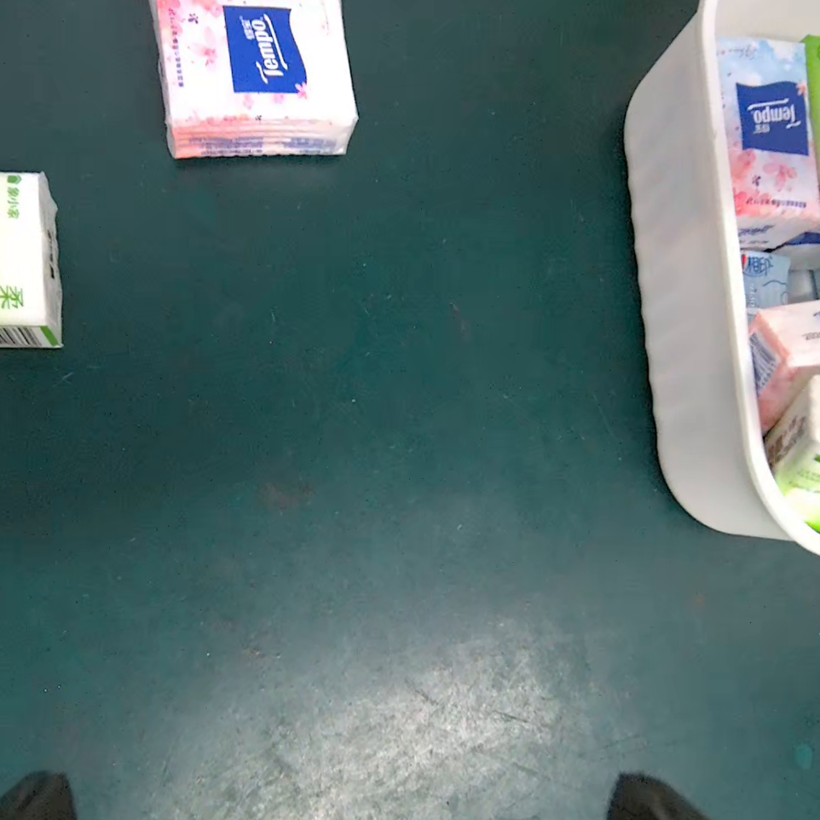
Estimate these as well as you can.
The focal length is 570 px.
1. Which side of the jaws is the pink packet on in the picture, left or right?
left
2. Does 0.39 meters of forward motion overshoot the pink packet, in terms of where the gripper's fingertips end up? Reply YES or NO.
YES.
3. Gripper should back off from the pink packet. Down or up in the image?
down
